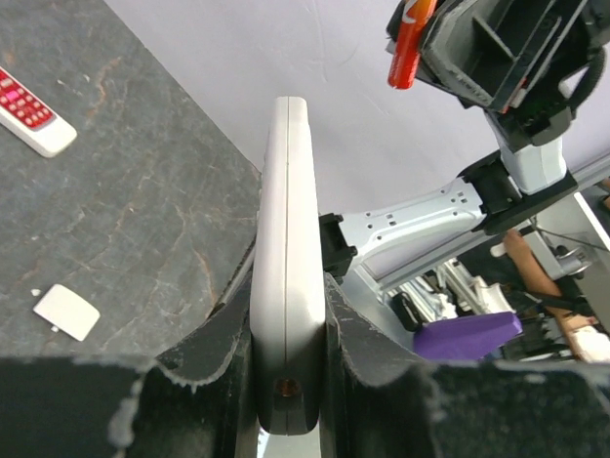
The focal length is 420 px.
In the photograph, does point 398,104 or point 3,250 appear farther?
point 398,104

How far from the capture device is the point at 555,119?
1.075 ft

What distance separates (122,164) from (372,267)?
1.830 feet

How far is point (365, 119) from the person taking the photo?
0.759 metres

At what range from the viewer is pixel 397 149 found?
0.776 meters

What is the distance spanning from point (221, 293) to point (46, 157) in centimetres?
25.1

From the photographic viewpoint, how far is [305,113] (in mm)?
174

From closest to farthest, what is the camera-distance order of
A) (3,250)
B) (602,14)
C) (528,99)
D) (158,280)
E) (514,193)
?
(602,14) < (528,99) < (3,250) < (158,280) < (514,193)

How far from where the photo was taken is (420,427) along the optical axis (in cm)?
3.4

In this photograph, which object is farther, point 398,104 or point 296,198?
point 398,104

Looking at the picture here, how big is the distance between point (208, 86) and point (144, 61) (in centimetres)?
12.4

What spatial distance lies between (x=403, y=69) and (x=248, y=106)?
656mm

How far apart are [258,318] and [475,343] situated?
2.694 feet

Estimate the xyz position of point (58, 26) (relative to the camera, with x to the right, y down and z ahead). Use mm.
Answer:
(-337, -276, 558)

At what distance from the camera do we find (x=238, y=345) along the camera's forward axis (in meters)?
0.085

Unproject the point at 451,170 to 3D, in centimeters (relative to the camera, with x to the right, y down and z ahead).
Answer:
(26.7, -10.8, 77.6)

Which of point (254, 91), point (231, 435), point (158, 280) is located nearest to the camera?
point (231, 435)

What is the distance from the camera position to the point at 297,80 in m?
0.747

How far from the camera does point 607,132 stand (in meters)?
0.699

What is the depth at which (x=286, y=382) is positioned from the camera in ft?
0.304

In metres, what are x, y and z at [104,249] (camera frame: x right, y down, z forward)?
(-0.211, 0.022, 0.436)

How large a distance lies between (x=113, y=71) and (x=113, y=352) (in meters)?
0.419

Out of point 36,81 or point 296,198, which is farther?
point 36,81
